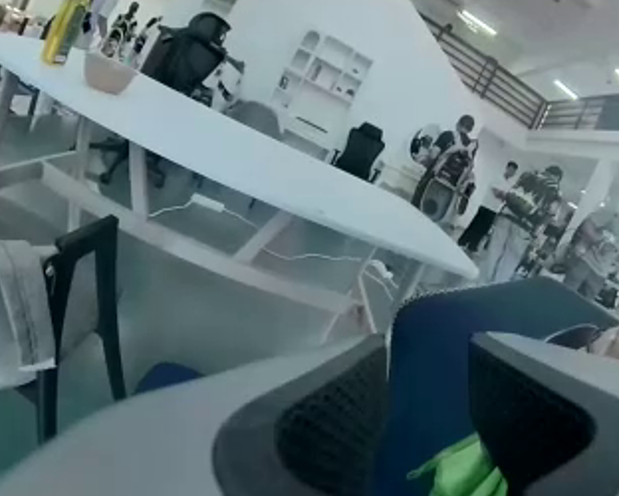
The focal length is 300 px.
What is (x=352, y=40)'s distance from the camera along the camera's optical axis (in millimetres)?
3040

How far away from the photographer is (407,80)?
3.18 meters

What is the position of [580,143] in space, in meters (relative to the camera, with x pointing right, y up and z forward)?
(3.836, 1.427, 2.953)

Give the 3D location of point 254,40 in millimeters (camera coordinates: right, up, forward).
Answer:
(-794, 2344, 3138)

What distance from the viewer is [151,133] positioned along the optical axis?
442 mm

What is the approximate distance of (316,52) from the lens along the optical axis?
312.6 cm

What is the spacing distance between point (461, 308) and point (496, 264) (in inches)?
97.74

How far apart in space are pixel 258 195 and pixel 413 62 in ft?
12.07

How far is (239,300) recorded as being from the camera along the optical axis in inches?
54.76

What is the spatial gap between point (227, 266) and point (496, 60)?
585.5cm

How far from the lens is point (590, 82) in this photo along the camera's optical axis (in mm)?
3016

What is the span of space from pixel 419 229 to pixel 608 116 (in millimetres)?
4610

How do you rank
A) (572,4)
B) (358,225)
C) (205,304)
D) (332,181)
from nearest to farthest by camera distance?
(358,225) < (332,181) < (205,304) < (572,4)

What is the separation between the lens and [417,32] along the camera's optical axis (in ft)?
9.68

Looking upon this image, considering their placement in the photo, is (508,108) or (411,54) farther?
(508,108)

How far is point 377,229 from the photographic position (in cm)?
49.5

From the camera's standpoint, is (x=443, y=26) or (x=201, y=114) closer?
(x=201, y=114)

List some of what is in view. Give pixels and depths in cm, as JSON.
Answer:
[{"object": "chair", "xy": [431, 364], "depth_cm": 41.9}]
